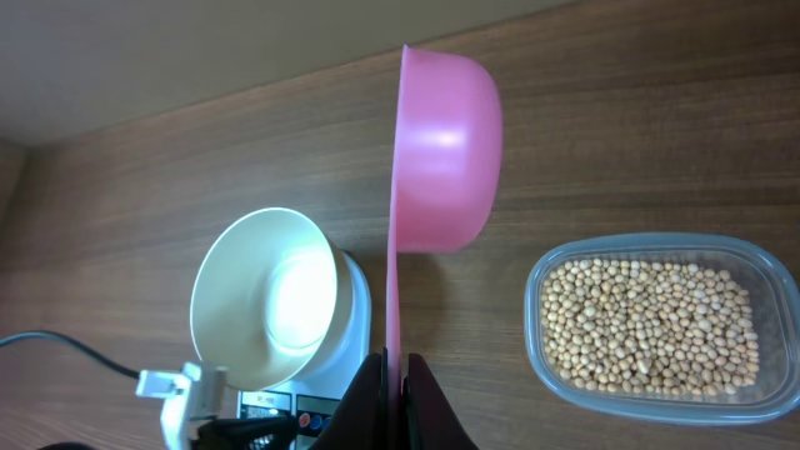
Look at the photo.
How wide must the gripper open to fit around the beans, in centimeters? 9.2
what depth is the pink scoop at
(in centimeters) 10.4
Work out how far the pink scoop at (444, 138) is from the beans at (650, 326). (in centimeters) 27.0
